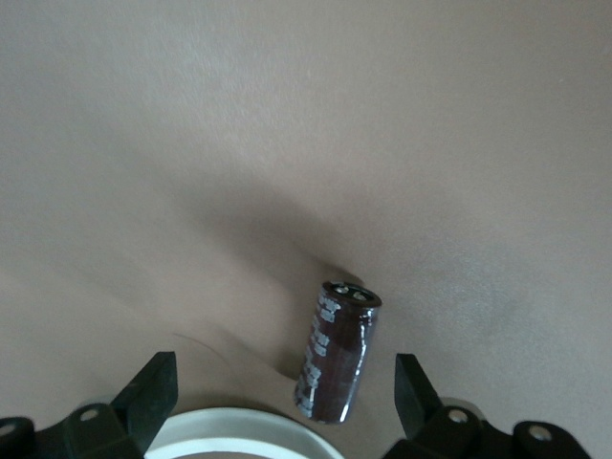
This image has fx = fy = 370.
From where this photo was taken, how far away is the dark brown electrolytic capacitor seen at (338, 354)? 16.7 centimetres
So is point (260, 42) further from the camera than 40 centimetres, would you say? nope
Can you tell how far point (536, 299) is from the camera? 19.3 centimetres
Need depth of point (205, 119) from the camera. 17.3 centimetres
Estimate how far from the lens point (80, 393) is. 19.7 centimetres
